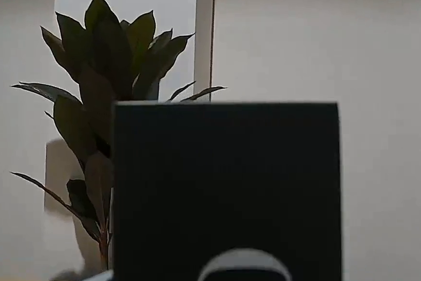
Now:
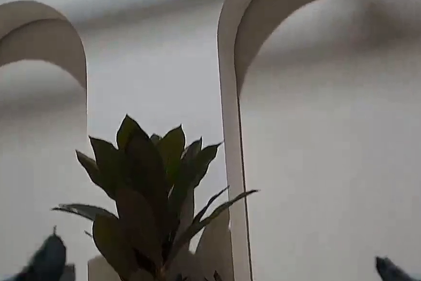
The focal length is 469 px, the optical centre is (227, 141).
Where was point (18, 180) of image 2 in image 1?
out of view
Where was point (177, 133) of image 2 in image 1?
[147, 19]
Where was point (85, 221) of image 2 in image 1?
[46, 102]
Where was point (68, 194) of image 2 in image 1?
[31, 72]
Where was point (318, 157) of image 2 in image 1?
[287, 64]
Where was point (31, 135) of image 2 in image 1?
out of view
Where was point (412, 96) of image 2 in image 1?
[388, 14]
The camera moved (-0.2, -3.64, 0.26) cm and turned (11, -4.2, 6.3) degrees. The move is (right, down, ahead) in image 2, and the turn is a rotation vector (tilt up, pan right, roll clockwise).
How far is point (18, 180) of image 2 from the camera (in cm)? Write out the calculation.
In image 1: out of view, so can't triangulate
Depth ≈ 185.3 cm
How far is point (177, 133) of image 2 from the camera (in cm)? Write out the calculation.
In image 1: (147, 19)
Lens distortion: small
Without the rotation = (147, 19) rotated by (-11, 4.2, -6.3) degrees = (176, 119)
Parallax in y = 119 − 133 = -14 px
Pixels from centre = 119 − 141 = -22 px
Depth = (focal length × move down − pixels from centre × move ahead) ÷ parallax = (469 × (-3.64) − (-22) × 0.26) ÷ (-14) = (-1707.16 − (-5.72)) ÷ (-14) = -1701.44 ÷ (-14) = 121.5 cm
